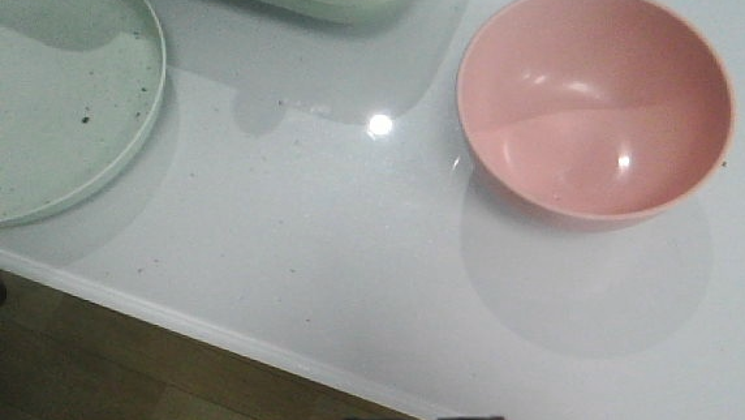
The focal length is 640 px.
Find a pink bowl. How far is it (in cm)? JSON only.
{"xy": [594, 99], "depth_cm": 36.8}
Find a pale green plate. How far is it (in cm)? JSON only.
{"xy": [82, 58], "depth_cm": 38.3}
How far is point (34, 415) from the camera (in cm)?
112.3
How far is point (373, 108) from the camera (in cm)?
38.0
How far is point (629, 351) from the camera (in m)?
0.33
